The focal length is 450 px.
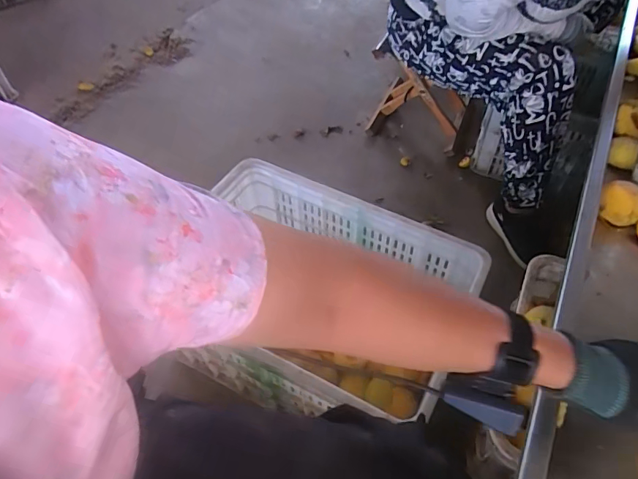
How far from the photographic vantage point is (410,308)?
1.110 feet

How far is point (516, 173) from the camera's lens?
3.408ft

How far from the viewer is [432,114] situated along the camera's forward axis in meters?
1.383

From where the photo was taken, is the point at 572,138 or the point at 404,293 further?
the point at 572,138

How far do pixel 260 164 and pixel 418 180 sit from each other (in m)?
0.766

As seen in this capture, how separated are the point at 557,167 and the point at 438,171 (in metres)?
0.514

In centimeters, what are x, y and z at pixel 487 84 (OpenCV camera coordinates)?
(38.5, -35.3, 100.1)

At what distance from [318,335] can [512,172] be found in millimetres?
867

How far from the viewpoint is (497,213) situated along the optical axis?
1.185 metres

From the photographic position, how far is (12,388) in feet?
0.691

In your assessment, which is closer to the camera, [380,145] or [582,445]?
[582,445]

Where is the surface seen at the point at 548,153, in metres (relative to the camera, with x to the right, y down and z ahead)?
(0.512, -0.192, 0.968)

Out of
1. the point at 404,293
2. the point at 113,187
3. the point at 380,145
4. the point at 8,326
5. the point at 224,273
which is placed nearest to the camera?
the point at 8,326

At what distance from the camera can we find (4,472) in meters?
0.232

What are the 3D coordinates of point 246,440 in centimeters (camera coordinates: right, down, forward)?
(-13.2, 37.1, 85.3)

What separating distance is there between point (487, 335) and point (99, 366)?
265mm

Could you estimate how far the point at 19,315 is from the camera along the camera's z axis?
191 millimetres

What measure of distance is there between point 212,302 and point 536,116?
0.899m

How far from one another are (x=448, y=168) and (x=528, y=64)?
0.546 m

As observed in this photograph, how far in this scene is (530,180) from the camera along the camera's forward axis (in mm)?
1039

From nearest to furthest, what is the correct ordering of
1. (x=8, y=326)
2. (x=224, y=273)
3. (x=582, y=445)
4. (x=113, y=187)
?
(x=8, y=326)
(x=113, y=187)
(x=224, y=273)
(x=582, y=445)

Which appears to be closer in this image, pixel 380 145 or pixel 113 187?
pixel 113 187

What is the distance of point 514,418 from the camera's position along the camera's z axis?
372 mm
